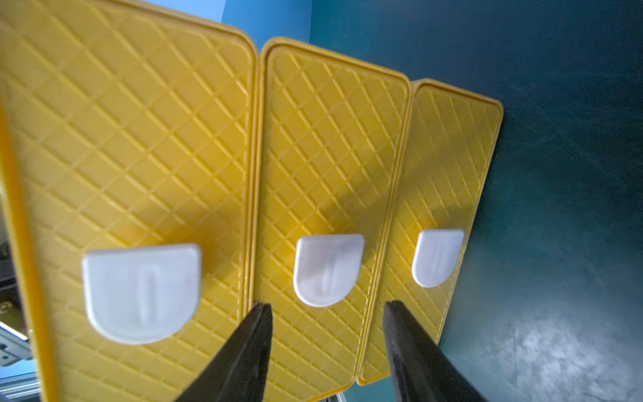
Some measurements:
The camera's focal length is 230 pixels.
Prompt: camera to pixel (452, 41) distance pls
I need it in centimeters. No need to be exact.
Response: 18 cm

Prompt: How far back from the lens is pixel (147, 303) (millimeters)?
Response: 81 mm

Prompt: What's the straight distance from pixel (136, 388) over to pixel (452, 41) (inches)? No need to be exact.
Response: 11 in

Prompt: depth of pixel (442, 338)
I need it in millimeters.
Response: 180 mm

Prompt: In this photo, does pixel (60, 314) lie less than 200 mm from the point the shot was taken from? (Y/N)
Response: Y

